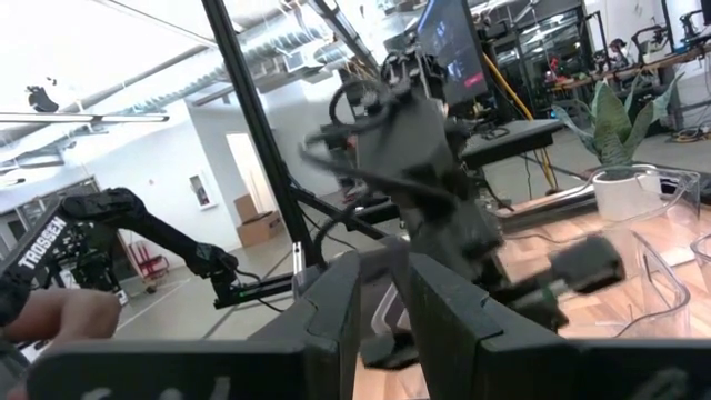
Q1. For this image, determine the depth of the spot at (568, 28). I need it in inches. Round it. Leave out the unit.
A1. 168

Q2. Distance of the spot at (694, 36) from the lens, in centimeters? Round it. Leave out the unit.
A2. 349

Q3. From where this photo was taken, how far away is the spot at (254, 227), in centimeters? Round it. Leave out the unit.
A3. 499

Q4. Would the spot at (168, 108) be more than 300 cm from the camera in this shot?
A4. Yes

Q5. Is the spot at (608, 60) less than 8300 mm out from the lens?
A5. Yes

